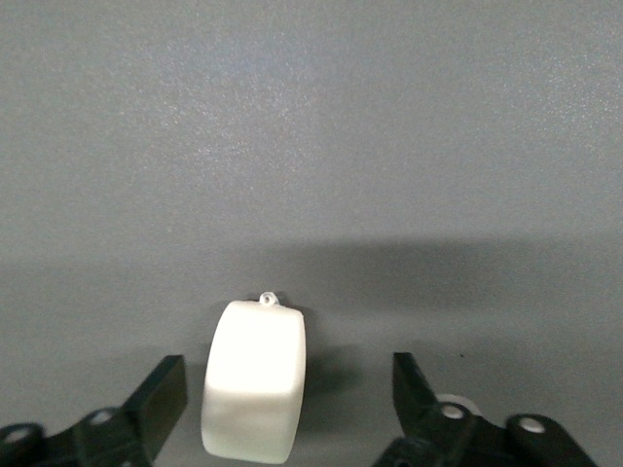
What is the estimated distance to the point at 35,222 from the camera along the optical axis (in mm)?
162

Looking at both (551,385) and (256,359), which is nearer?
(256,359)

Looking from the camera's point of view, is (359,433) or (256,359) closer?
(256,359)

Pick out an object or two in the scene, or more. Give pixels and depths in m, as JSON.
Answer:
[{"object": "white bun", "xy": [255, 390], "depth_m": 0.128}]

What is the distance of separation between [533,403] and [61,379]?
21.3 centimetres

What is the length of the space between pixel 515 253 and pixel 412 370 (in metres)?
0.071

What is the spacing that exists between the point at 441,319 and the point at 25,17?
0.701 feet

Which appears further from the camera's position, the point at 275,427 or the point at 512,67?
the point at 512,67

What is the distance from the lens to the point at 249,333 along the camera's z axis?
136 mm

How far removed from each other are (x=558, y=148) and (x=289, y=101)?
0.114 m

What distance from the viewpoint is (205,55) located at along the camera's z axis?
15.4 centimetres

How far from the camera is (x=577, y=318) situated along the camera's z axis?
0.164 m

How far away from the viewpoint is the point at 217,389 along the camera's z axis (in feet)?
0.421

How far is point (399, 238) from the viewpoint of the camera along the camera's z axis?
6.34 inches

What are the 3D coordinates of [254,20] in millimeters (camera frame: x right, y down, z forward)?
(-24, -88, 152)

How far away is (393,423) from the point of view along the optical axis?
0.170m

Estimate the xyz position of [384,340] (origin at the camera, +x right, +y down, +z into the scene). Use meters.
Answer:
(0.031, 0.045, 0.166)

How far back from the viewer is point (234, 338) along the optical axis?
135 millimetres
